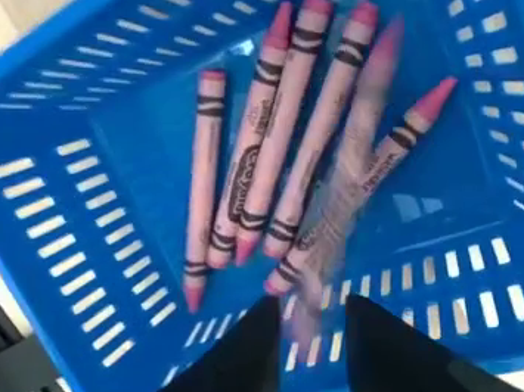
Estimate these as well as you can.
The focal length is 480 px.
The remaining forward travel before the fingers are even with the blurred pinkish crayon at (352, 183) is 1.9 inches.
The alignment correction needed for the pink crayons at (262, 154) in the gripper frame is 0.6 inches to the left and 1.0 inches up.
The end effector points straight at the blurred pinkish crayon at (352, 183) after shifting 0.5 inches to the right and 0.7 inches up.
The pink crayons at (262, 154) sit 6.0 inches from the camera.
